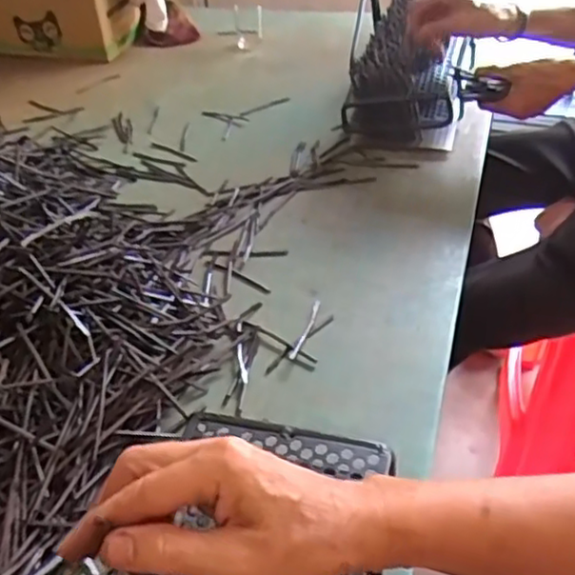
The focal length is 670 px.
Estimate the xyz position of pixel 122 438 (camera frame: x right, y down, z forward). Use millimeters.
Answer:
(-133, 121, 540)

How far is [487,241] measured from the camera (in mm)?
1261

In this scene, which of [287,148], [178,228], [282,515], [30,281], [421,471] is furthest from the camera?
[287,148]

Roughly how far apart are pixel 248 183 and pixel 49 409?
464 millimetres

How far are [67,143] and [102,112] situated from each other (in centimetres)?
15.7

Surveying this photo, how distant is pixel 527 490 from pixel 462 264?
0.44 metres

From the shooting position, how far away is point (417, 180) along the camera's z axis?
0.89 m

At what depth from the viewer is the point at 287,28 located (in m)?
1.36

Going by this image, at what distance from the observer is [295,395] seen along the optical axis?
1.930ft

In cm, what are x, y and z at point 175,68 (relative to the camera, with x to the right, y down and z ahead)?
(-21.6, -42.4, 127.9)

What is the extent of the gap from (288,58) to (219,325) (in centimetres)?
75.2

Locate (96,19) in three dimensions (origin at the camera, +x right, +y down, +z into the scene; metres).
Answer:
(-0.374, -0.525, 1.293)

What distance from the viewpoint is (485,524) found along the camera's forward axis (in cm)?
31.4

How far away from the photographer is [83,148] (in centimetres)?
101.2

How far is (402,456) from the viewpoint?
531mm

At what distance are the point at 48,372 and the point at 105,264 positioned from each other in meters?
0.13

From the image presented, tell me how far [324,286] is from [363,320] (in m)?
0.07

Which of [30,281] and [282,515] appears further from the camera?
[30,281]

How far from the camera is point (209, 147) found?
1.01 meters

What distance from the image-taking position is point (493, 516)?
1.032ft

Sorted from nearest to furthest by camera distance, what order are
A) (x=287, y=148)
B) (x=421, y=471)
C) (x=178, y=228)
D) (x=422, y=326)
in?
(x=421, y=471)
(x=422, y=326)
(x=178, y=228)
(x=287, y=148)

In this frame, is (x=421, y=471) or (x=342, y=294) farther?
(x=342, y=294)
